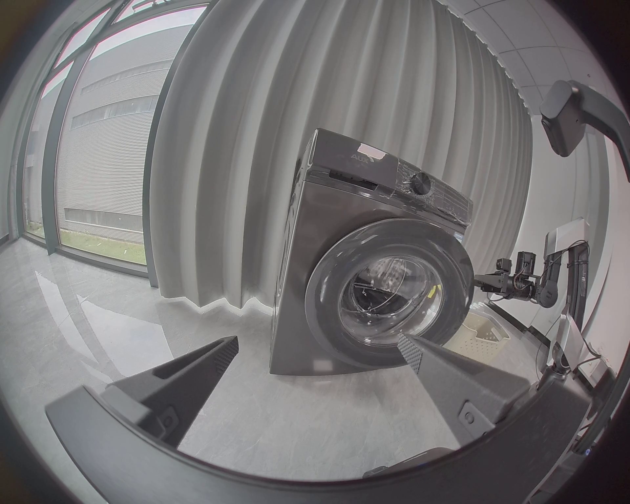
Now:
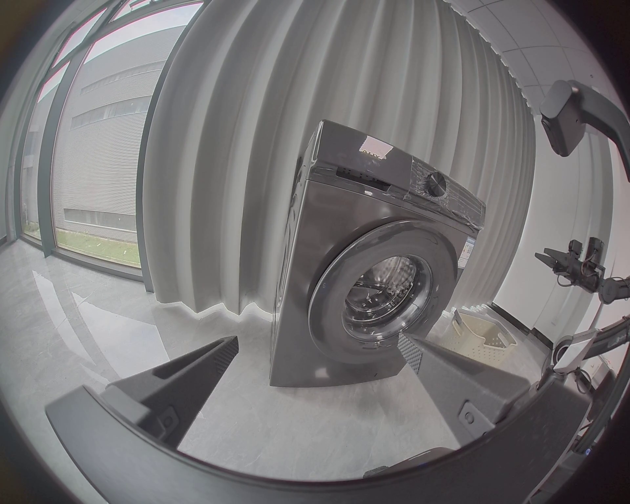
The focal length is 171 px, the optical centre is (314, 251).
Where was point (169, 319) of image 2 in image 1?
[173, 313]
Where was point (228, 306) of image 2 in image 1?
[231, 301]
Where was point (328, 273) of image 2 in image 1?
[323, 264]
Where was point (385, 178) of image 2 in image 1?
[373, 179]
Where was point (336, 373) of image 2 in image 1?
[334, 365]
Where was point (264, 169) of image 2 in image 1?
[265, 170]
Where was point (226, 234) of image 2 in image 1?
[229, 231]
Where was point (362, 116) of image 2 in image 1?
[358, 120]
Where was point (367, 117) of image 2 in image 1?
[363, 120]
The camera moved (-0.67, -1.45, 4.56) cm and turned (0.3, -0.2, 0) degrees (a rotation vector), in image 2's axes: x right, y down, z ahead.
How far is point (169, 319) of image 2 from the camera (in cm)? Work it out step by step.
In image 1: (173, 313)
Lens distortion: too large to triangulate
Depth by eye ≈ 66.5 cm
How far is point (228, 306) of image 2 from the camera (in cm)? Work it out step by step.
In image 1: (231, 301)
Lens distortion: too large to triangulate
Depth by eye ≈ 84.2 cm
